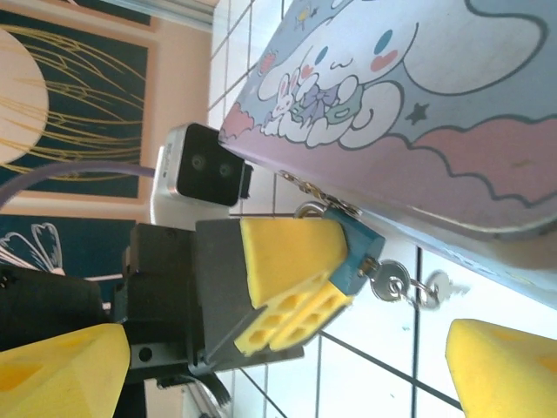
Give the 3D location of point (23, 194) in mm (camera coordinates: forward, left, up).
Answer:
(596, 447, 32)

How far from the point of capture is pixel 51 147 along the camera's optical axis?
2.020 ft

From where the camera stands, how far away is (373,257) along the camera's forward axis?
0.401 ft

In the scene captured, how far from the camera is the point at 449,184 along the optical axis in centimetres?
6.4

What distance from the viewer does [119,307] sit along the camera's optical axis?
147mm

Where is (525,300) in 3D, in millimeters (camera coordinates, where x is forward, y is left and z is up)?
(154, -112, -40)

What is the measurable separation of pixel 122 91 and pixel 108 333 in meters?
0.69

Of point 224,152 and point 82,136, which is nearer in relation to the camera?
point 224,152

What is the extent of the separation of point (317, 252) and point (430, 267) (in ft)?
0.36

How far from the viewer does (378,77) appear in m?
0.10

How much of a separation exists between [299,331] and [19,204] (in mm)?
639

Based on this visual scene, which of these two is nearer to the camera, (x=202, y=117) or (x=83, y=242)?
(x=83, y=242)

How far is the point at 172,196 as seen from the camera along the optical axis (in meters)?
0.18

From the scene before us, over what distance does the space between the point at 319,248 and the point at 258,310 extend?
0.101 feet

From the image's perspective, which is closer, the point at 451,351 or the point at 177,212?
the point at 451,351

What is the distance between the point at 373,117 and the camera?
90 mm

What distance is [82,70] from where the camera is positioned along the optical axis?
638 millimetres

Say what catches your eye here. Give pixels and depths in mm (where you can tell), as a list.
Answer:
- pastel cartoon tin box (418,104): 78 mm
- key (393,284)
- small blue padlock (359,251): 121 mm
